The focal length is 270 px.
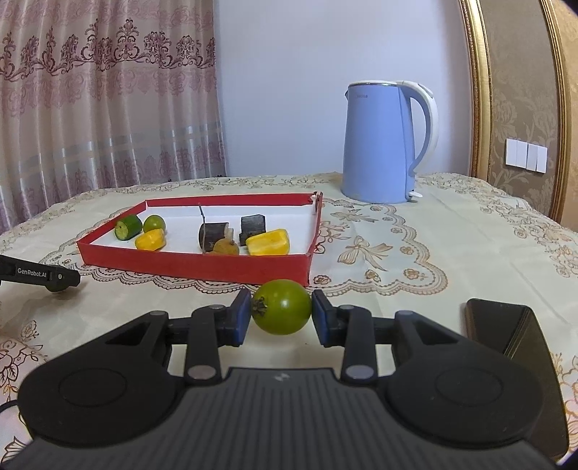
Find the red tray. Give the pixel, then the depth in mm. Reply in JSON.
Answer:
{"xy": [195, 266], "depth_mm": 258}

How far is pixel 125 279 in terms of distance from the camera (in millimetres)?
272

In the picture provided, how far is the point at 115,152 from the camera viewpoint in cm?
99.5

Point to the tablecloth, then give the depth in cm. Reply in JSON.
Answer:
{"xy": [415, 246], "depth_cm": 30.8}

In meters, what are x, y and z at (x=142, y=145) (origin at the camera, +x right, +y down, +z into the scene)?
(-0.612, -0.370, 1.048)

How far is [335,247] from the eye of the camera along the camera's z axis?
1.047 ft

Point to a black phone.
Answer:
(506, 325)

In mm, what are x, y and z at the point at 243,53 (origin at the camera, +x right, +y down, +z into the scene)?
(-191, -900, 1164)

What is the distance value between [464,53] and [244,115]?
1.08 meters

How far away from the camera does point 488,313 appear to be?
6.70 inches

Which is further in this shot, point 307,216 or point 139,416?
point 307,216

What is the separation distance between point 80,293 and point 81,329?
7.1 centimetres

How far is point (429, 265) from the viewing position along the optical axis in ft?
0.87

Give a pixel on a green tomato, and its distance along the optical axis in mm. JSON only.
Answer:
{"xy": [282, 306], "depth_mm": 124}

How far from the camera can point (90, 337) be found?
0.589 ft

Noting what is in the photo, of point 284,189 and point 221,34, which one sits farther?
point 221,34

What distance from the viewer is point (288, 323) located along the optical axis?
0.407ft

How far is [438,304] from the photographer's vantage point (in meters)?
0.20

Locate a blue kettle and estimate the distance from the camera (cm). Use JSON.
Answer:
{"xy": [379, 145], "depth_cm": 44.3}

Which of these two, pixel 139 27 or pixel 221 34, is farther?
pixel 221 34

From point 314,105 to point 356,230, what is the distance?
0.93 m

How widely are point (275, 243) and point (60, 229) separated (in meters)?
0.50
